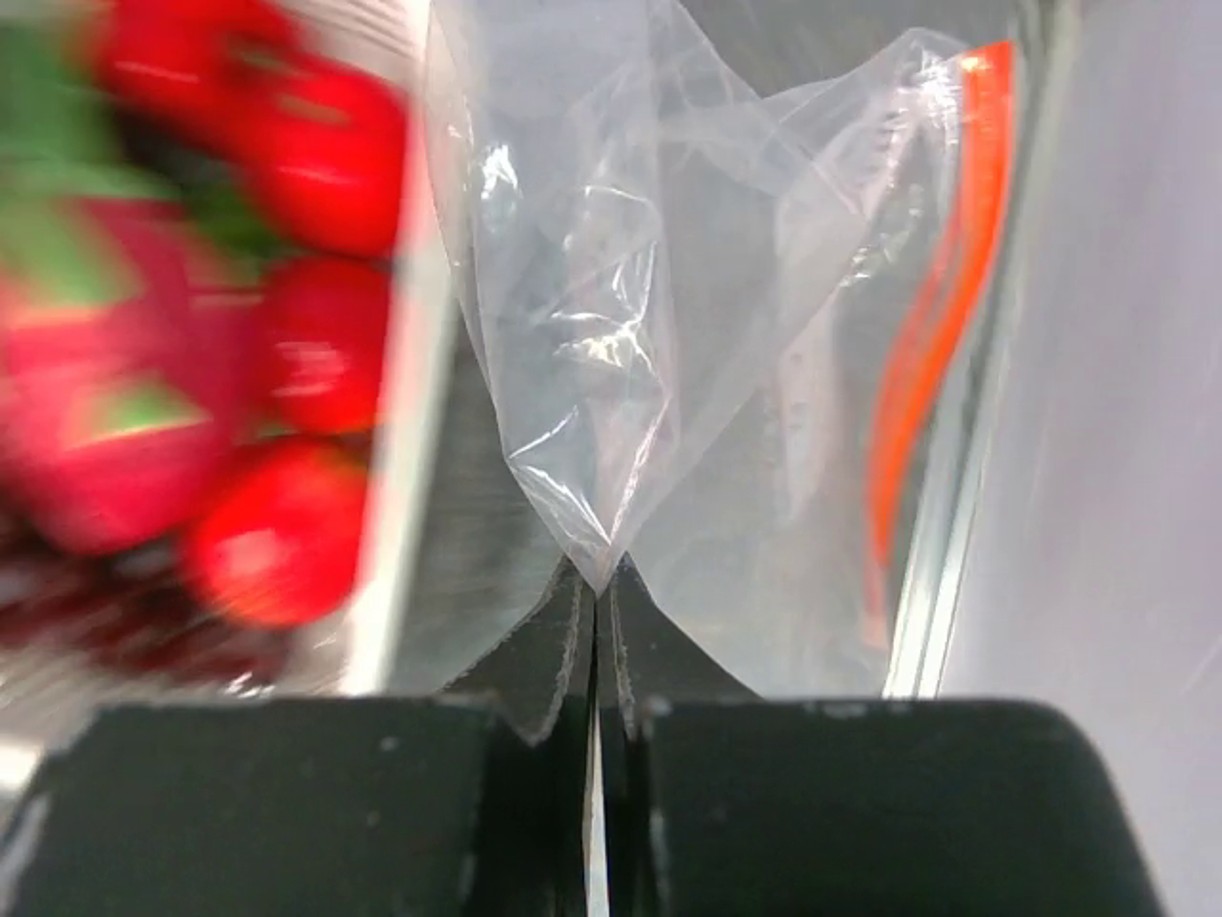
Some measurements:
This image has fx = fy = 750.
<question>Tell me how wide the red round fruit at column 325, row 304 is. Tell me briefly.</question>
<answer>About 45 mm.</answer>
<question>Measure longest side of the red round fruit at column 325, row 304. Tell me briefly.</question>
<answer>About 76 mm, I think.</answer>
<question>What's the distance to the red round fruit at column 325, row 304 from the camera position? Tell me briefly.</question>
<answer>307 mm.</answer>
